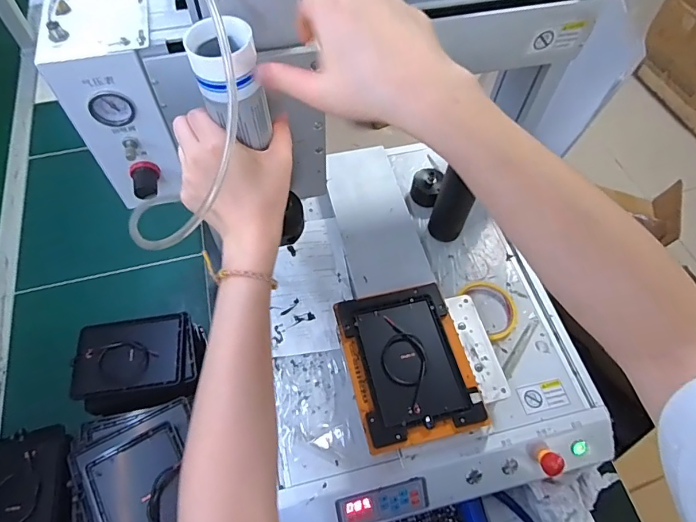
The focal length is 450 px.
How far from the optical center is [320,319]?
2.204 feet

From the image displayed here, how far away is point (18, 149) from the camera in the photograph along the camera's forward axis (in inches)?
41.99

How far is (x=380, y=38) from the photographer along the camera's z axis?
26.2cm

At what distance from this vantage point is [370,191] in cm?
77.6

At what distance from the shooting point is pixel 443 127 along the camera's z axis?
25.9cm

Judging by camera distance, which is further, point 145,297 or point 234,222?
point 145,297

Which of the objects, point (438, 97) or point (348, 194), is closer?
point (438, 97)

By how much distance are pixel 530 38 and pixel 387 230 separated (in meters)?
0.33

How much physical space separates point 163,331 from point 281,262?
0.729 ft

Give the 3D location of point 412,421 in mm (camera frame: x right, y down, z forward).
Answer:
(79, 196, 555)

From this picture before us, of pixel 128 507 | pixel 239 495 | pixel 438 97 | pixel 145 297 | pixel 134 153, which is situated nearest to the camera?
pixel 438 97

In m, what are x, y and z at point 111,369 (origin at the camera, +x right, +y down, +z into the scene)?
(-0.374, 0.171, 0.705)

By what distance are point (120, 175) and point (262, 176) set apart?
288mm

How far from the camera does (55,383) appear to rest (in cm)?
84.0

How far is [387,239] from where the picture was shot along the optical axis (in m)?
0.73

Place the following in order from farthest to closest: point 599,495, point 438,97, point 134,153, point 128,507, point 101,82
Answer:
point 599,495 → point 128,507 → point 134,153 → point 101,82 → point 438,97

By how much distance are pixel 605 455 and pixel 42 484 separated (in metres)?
0.78

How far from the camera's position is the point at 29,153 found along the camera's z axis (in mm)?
1064

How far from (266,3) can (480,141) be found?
0.703ft

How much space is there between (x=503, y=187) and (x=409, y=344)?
36.8 centimetres

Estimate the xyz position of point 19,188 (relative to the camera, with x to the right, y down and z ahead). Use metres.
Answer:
(-0.769, -0.170, 1.034)

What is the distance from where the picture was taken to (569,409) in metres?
0.63

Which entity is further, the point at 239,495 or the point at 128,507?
the point at 128,507
